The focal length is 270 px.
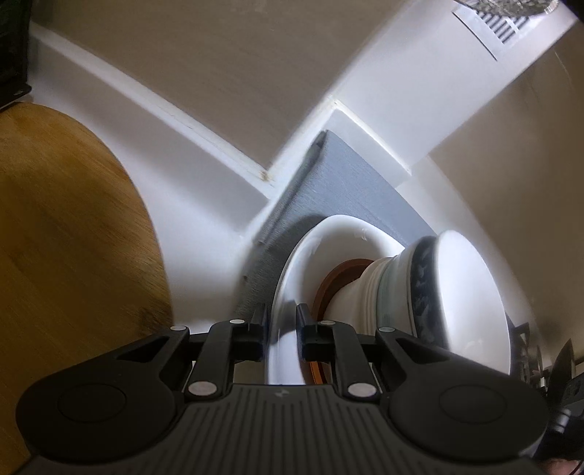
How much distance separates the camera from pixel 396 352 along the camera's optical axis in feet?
0.250

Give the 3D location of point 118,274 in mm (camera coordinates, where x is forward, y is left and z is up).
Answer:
(137, 96, -18)

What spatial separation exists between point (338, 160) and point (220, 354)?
0.289 meters

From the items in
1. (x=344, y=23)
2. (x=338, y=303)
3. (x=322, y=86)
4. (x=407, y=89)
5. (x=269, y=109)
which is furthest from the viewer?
(x=407, y=89)

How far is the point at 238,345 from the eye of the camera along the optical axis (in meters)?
0.100

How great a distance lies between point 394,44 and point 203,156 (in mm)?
270

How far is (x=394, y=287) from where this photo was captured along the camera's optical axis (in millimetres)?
137

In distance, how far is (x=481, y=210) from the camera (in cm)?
47.5

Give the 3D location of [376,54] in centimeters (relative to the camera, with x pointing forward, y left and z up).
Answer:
(26.0, -11.5, 23.2)

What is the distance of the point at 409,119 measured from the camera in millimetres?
305

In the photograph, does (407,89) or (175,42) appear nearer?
(175,42)

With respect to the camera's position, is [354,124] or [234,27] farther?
[354,124]

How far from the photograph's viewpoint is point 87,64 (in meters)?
0.145

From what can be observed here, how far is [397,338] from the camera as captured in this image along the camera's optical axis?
87mm

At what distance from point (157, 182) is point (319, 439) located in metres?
0.202

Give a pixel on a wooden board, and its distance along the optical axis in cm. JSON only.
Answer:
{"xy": [66, 238], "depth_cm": 12.5}

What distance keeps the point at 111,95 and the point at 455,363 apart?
0.845 ft

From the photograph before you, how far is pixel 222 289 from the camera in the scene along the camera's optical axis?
0.609 feet
